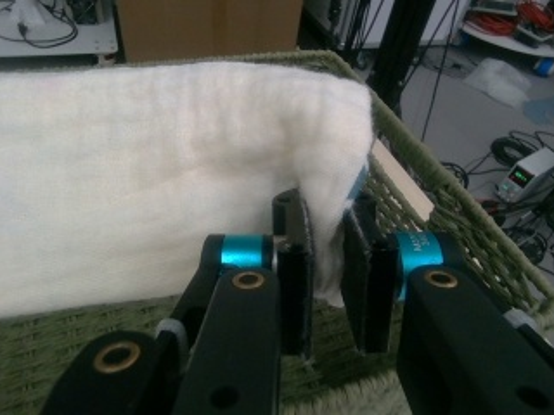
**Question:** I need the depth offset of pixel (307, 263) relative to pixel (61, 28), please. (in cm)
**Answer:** -161

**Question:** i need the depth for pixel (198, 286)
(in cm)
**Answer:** 7

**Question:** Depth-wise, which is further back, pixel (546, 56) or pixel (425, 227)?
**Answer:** pixel (546, 56)

